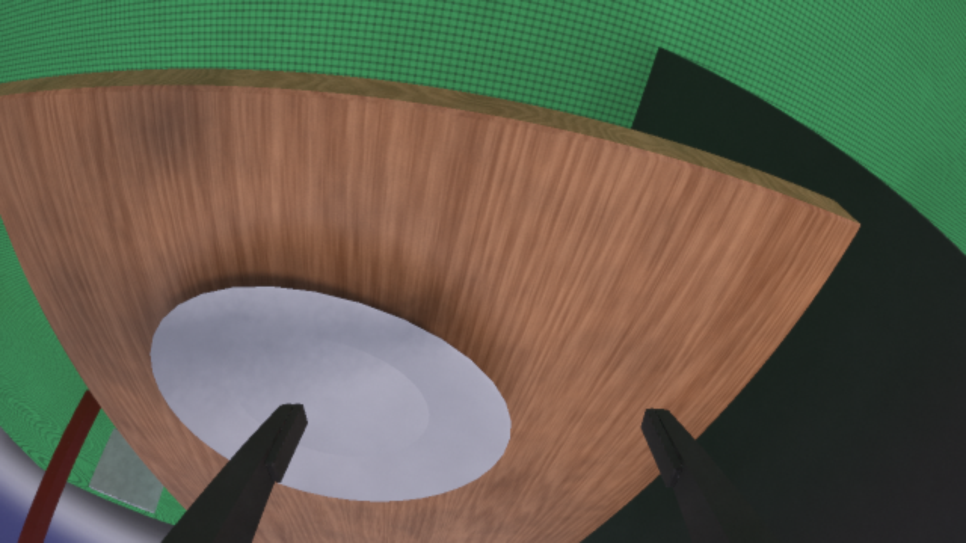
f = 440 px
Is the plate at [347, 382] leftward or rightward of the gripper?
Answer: Left
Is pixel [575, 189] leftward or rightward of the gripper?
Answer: Right
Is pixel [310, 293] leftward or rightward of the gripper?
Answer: Left
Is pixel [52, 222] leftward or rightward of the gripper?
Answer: Left
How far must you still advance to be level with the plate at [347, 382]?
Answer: ~10.9 cm
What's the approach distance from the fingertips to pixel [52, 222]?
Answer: ~7.6 cm
